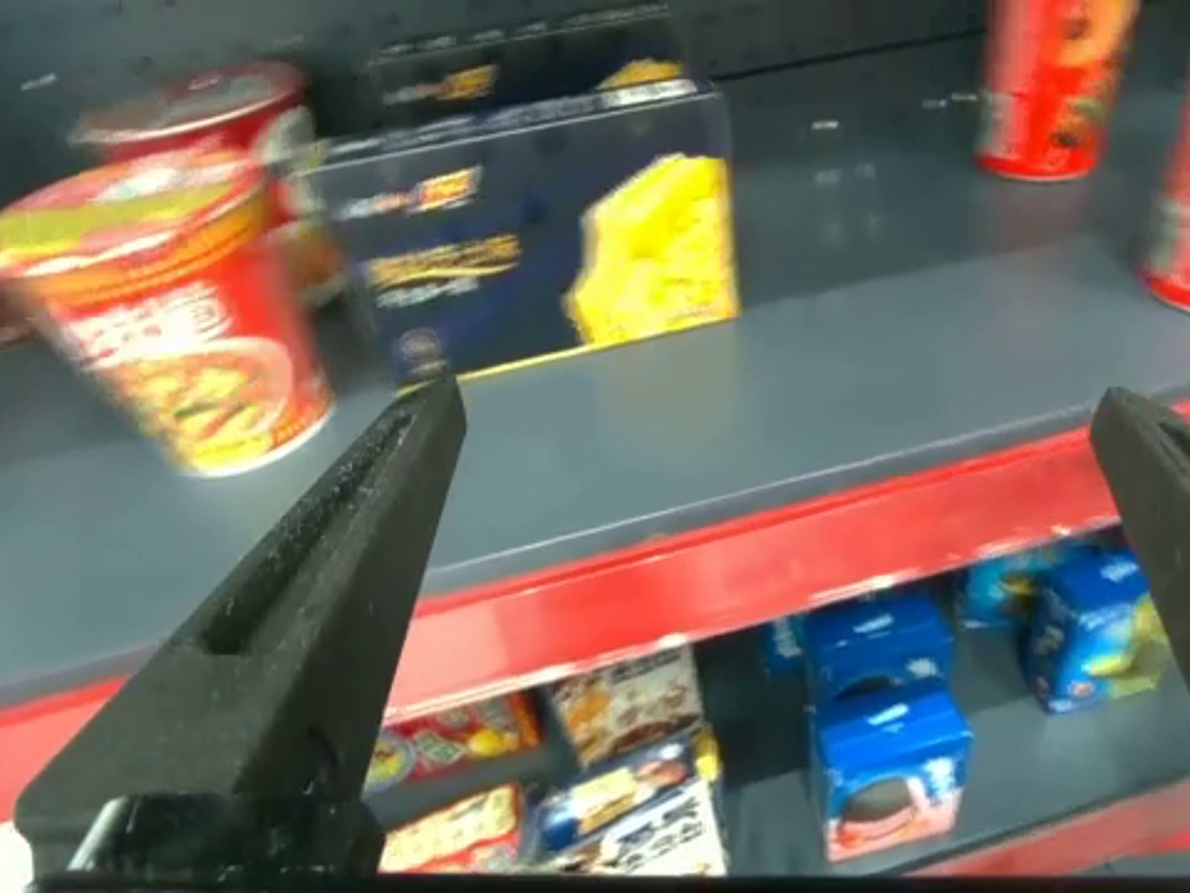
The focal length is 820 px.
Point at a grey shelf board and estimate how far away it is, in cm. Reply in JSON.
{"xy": [953, 313], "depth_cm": 37.9}
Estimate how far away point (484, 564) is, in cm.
28.2
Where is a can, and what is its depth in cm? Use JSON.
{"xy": [132, 256], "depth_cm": 26.1}
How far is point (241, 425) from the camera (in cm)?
31.8
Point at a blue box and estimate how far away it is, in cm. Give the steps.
Location: (893, 735)
Endpoints: (815, 786), (970, 748)
Span in the image = √((970 − 815)² + (786 − 748)²) = 160 px
Physical span ≈ 10.3 cm
Depth = focal length × physical span / span in the image = 820 × 10.3 / 160 = 52.8 cm
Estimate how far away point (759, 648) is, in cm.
72.7
